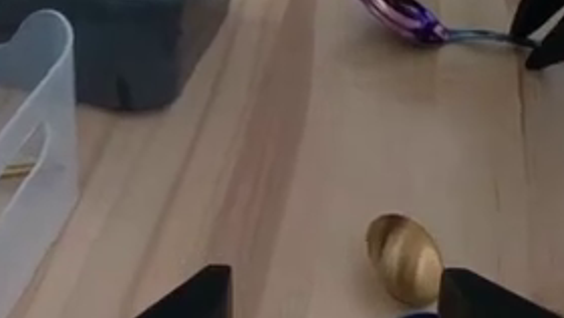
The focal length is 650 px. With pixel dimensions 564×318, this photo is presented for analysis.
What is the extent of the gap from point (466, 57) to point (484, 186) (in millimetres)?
101

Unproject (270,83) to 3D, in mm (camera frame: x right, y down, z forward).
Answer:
(-6, -40, 351)

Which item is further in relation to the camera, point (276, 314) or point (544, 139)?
point (544, 139)

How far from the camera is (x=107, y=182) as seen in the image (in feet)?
0.963

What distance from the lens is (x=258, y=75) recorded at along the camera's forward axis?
0.354m

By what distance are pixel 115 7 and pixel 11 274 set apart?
0.120m

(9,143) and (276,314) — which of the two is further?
(276,314)

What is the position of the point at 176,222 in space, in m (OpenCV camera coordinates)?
(-0.046, 0.028, 0.282)

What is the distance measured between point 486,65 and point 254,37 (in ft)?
0.441

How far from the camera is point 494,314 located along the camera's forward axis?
0.278 feet

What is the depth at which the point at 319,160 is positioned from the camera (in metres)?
0.315

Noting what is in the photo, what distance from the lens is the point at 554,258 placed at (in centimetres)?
28.6

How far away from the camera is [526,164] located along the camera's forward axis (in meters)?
0.325

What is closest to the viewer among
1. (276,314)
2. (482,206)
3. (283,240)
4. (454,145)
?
(276,314)

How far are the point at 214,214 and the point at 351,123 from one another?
0.091 metres

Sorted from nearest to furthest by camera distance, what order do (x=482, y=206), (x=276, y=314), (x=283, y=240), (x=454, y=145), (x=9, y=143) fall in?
(x=9, y=143), (x=276, y=314), (x=283, y=240), (x=482, y=206), (x=454, y=145)

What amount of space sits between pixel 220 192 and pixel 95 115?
79 millimetres

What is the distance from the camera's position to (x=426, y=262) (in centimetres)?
25.9

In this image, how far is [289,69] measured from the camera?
361 millimetres

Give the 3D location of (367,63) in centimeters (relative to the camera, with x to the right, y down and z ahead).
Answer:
(4.8, -5.3, 37.0)

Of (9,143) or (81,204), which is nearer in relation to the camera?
(9,143)

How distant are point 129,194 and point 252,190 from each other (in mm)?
55

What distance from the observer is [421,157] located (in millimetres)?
322
